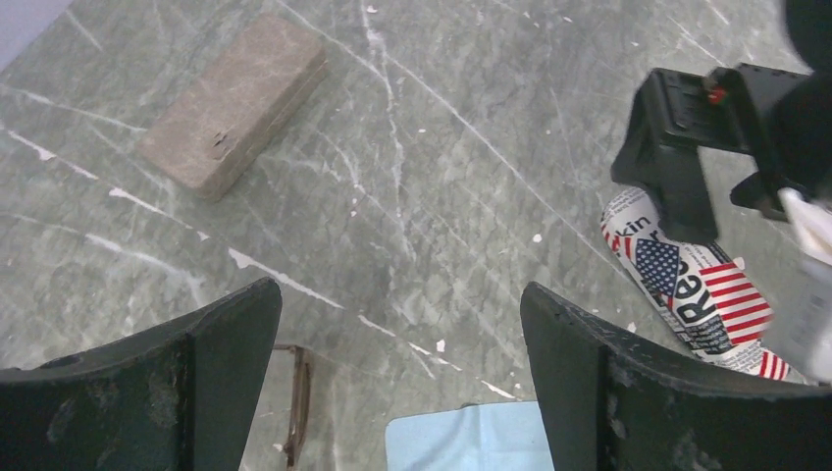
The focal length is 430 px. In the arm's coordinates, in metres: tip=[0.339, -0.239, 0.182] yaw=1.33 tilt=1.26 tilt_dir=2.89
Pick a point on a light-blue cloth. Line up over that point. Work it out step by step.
Light-blue cloth: pixel (487, 437)
Spot straight below the gripper: (400, 345)
Error right in the picture ≈ 0.060 m
Error up in the picture ≈ -0.059 m
Picture right, in the arm's axes = (cos(yaw), sin(yaw)) = (cos(1.33), sin(1.33)) = (0.238, 0.971)
Picture up, in the arm's axes = (-sin(yaw), cos(yaw)) = (-0.971, 0.238)
Move = error right · picture right + error up · picture up = 0.060 · (0.238, 0.971) + (-0.059) · (-0.971, 0.238) = (0.072, 0.044) m
Target = tip + move = (0.339, -0.239) + (0.072, 0.044) = (0.411, -0.195) m
Distance to move = √(0.072² + 0.044²) = 0.084 m
Lined up before moving (within 0.02 m)? 0.084 ≥ 0.02, so no
